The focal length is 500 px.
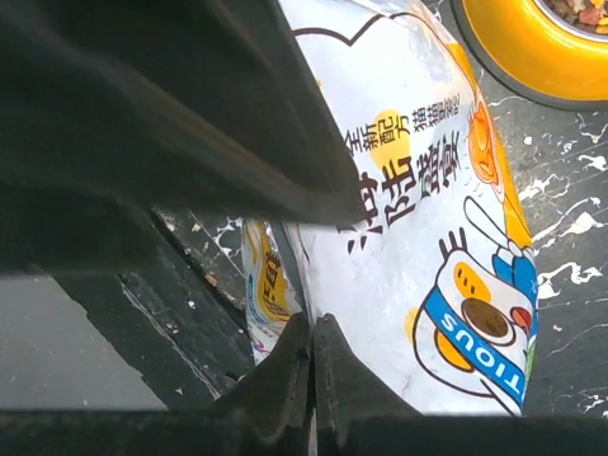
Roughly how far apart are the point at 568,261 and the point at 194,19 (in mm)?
403

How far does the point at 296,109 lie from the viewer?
8.7cm

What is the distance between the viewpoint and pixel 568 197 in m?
0.39

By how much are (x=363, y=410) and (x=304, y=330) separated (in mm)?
50

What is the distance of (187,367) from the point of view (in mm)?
478

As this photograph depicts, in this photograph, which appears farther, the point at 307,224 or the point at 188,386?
the point at 188,386

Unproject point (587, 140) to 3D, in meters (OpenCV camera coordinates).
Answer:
(0.217, -0.067, 0.376)

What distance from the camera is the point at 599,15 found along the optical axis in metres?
0.34

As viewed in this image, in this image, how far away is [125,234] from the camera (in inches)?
6.02

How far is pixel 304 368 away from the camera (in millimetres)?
98

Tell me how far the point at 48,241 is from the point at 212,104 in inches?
3.24

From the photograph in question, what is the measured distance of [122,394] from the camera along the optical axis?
498mm

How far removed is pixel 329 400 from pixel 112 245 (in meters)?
0.09

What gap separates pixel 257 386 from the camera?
8.8 cm

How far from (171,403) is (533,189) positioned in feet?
1.27

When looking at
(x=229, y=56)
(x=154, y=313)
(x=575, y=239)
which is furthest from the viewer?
(x=154, y=313)

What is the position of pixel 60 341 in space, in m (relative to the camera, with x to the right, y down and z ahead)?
(-0.245, 0.114, 0.498)

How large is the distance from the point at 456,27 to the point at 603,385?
1.057 feet

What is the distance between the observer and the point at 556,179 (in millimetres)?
386

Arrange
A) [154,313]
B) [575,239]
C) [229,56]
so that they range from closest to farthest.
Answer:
[229,56]
[575,239]
[154,313]

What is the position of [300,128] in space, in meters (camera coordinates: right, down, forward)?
(-0.001, -0.017, 0.087)

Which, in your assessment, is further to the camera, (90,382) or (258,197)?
(90,382)

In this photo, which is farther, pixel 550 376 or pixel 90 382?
pixel 90 382
